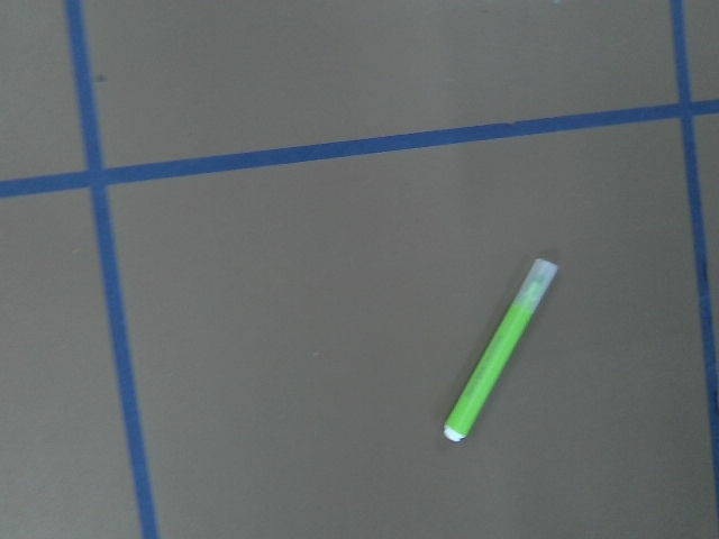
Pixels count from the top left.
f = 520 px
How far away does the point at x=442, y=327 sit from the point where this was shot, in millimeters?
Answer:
358mm
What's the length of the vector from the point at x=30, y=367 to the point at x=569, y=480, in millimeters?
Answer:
370mm
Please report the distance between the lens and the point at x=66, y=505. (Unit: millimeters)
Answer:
329mm
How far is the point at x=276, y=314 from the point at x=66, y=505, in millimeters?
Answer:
179mm
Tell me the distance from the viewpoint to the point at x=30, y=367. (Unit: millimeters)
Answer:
323mm
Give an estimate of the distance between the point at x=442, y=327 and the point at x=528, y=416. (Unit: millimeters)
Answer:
91mm
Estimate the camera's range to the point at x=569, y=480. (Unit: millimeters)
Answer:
375mm
